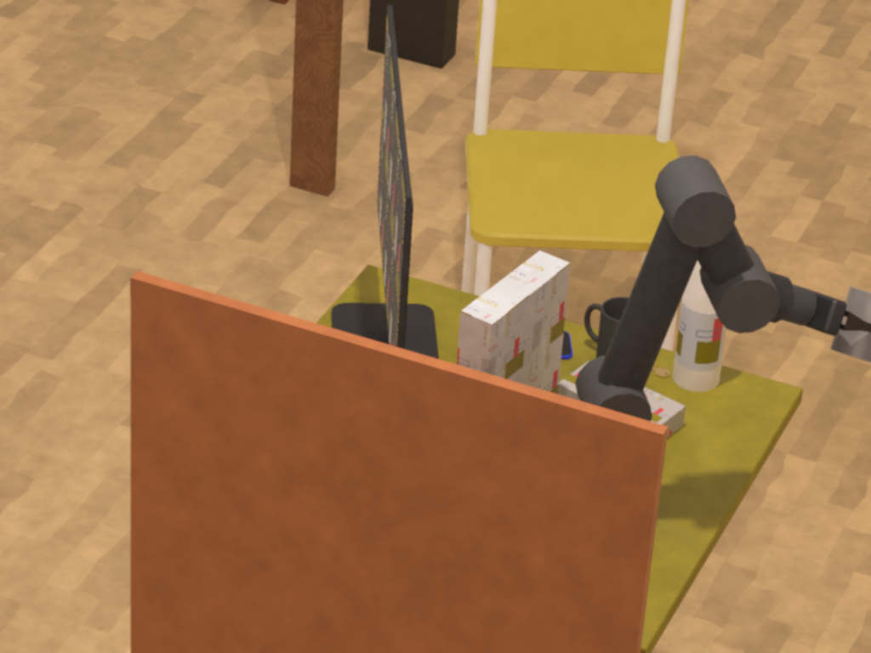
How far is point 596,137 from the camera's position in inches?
240.79

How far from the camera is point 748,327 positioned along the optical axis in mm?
4285

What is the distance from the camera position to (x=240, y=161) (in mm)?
6856

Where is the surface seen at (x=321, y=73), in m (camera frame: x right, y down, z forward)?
(-0.254, -0.563, 6.576)

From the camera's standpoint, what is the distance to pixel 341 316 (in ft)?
15.95

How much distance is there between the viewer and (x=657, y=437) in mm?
3911

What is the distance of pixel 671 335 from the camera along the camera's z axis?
5.92 meters

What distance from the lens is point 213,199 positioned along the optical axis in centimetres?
670.7

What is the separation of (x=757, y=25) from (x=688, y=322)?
2999mm

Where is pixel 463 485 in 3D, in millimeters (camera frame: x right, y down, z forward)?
(39, 219, 4088)

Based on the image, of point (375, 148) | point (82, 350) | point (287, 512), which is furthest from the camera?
point (375, 148)

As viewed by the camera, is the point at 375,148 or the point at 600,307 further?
the point at 375,148

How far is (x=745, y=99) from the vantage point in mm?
7237

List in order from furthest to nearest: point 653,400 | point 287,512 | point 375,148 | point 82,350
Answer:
point 375,148 → point 82,350 → point 653,400 → point 287,512

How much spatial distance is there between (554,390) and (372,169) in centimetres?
229.7

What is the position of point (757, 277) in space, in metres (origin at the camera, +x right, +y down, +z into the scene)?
(0.462, -0.070, 4.246)

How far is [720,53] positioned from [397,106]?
3.02 m

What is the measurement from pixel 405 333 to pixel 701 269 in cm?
63.2

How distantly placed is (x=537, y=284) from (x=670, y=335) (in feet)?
4.93

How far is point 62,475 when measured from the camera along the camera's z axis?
19.059 ft

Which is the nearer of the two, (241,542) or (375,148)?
(241,542)

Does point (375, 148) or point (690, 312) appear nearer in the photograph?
point (690, 312)

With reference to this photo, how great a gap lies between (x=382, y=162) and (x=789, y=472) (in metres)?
1.46
